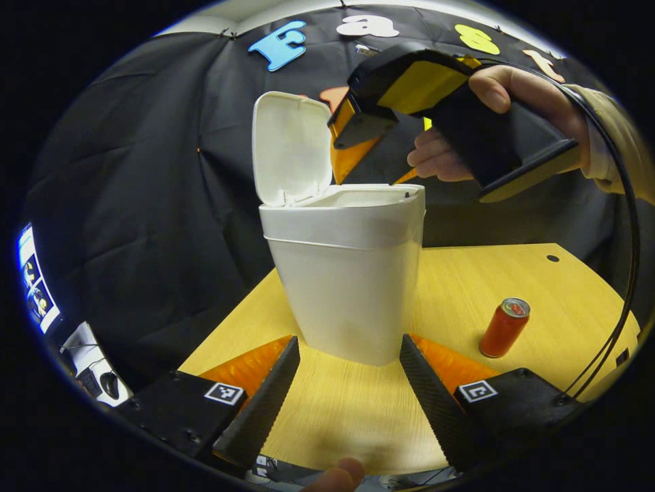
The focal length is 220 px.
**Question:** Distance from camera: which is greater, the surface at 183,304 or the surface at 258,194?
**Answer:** surface at 183,304

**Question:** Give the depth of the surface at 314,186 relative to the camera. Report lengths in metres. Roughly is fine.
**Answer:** 0.37

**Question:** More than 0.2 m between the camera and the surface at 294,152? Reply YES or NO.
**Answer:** YES

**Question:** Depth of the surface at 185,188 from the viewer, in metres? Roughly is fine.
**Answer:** 0.63

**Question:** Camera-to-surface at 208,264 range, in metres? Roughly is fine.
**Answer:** 0.73

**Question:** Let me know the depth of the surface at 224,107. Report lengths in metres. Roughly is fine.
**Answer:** 0.56

